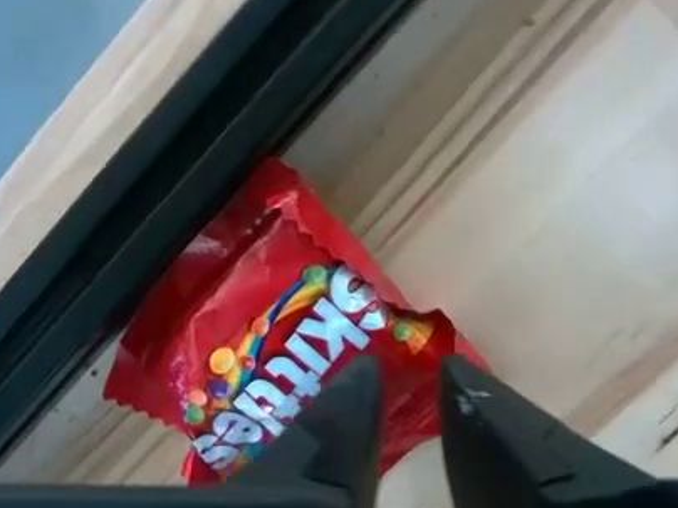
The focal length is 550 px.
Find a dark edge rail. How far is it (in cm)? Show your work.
Position in the image: (311, 24)
Edges: (64, 219), (143, 291)
Span in the image = √((143 - 64)² + (291 - 219)²) = 107 px
Real span ≈ 2.2 cm
Depth = focal length · real span / span in the image = 550 · 2.2 / 107 = 11.3 cm
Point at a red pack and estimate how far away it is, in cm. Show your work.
Position in the image: (272, 304)
Edges: (186, 468), (378, 269)
Span in the image = √((378 - 186)² + (468 - 269)²) = 277 px
Real span ≈ 6.1 cm
Depth = focal length · real span / span in the image = 550 · 6.1 / 277 = 12.1 cm
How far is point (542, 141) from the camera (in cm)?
11.6
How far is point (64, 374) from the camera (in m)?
0.125
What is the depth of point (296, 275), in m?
0.110
